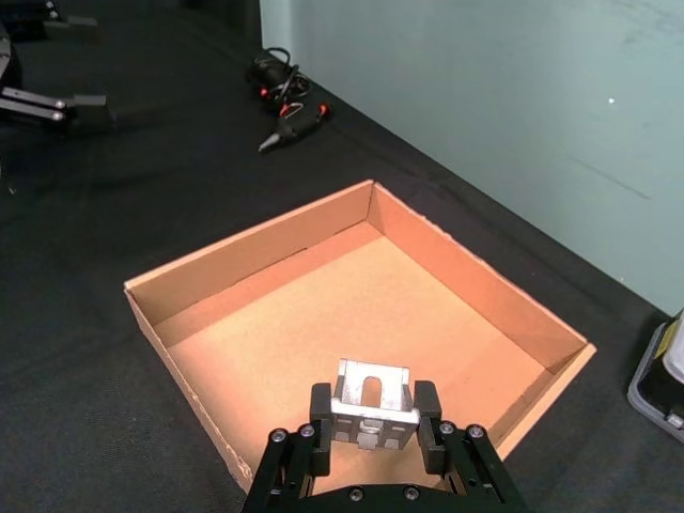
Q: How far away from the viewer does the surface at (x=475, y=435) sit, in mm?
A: 138 millimeters
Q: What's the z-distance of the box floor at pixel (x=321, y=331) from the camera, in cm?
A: 28.2 centimeters
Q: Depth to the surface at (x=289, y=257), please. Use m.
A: 0.327 meters
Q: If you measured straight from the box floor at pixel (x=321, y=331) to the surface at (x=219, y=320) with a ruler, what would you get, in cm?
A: 6.8 centimeters
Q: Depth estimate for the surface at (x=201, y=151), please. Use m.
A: 0.417 meters
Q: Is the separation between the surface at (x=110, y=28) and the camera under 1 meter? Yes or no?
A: yes
